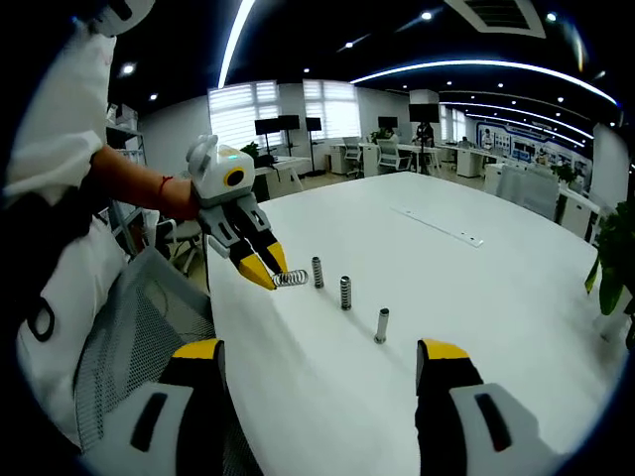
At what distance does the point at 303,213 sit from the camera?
27.91 inches

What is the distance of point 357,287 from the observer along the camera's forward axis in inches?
14.34

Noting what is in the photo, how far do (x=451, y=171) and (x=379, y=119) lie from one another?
257.8 cm

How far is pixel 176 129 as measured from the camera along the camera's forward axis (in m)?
3.10

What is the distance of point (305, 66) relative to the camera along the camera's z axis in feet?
11.32

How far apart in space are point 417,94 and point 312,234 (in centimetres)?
655.0

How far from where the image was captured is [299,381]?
0.719ft

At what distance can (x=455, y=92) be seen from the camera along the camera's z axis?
4.04 meters

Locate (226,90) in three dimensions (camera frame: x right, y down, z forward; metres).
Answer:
(-2.069, -3.395, 3.294)

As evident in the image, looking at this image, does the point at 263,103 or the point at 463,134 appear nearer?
the point at 263,103

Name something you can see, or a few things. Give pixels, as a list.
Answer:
- ceiling lights [232,43]

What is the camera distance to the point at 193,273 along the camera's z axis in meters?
1.83

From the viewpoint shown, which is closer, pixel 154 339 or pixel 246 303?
pixel 154 339

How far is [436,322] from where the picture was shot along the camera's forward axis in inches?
10.52

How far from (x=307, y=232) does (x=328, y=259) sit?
151 mm

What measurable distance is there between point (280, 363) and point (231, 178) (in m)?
0.24

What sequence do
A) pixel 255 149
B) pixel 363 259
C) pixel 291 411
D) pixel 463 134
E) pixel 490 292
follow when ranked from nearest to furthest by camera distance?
pixel 291 411, pixel 490 292, pixel 363 259, pixel 255 149, pixel 463 134

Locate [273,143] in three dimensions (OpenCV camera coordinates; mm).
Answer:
(-1102, -2358, 4319)
